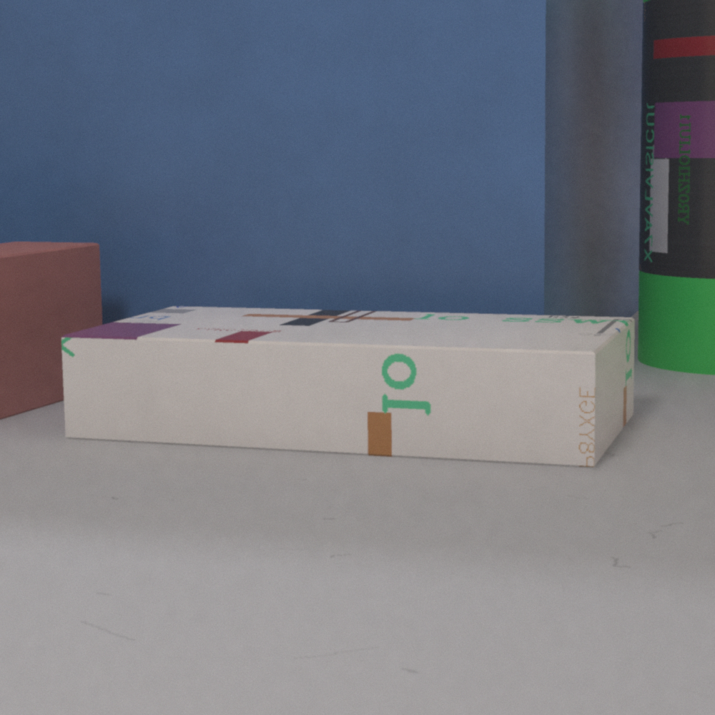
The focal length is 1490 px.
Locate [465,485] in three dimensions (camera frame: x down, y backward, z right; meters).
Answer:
(0.037, -0.430, 0.031)

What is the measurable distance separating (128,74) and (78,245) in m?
0.082

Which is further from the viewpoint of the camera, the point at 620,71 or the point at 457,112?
the point at 620,71

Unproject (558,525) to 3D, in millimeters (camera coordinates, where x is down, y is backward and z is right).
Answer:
(43, -385, 52)

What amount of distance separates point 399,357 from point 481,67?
159mm

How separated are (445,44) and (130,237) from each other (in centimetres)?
15.6

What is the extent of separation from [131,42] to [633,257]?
327mm

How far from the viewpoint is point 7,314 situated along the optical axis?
541 millimetres

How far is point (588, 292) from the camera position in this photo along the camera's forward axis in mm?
677

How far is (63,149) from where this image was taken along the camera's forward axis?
0.631 meters

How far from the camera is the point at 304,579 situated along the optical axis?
341mm

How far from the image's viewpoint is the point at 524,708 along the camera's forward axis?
0.263 meters

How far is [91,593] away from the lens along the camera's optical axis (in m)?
0.333

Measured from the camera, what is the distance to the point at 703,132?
23.94 inches

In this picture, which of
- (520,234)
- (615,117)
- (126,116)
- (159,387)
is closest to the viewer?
(159,387)

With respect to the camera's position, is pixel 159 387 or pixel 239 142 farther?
pixel 239 142

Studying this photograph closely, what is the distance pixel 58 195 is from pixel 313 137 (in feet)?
0.387

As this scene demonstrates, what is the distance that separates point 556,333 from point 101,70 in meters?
0.245

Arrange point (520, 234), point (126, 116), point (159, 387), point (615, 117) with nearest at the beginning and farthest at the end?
point (159, 387) < point (520, 234) < point (126, 116) < point (615, 117)

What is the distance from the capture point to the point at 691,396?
570 mm

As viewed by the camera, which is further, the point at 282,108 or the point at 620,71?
the point at 620,71

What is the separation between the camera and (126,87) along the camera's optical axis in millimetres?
618

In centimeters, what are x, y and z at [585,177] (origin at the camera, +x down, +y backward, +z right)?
(-7.9, -65.9, 10.1)
